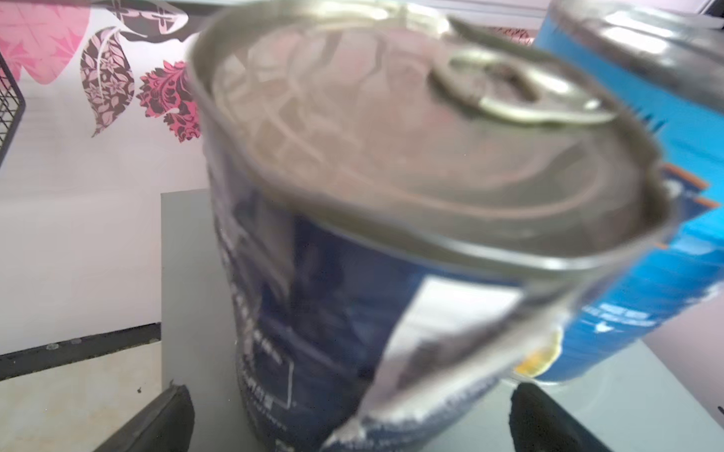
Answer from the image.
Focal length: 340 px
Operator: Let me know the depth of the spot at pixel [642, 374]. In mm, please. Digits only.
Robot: 158
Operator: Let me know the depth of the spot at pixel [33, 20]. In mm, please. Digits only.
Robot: 229
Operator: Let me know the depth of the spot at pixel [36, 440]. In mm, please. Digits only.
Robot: 358
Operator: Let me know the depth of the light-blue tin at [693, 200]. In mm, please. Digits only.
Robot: 78
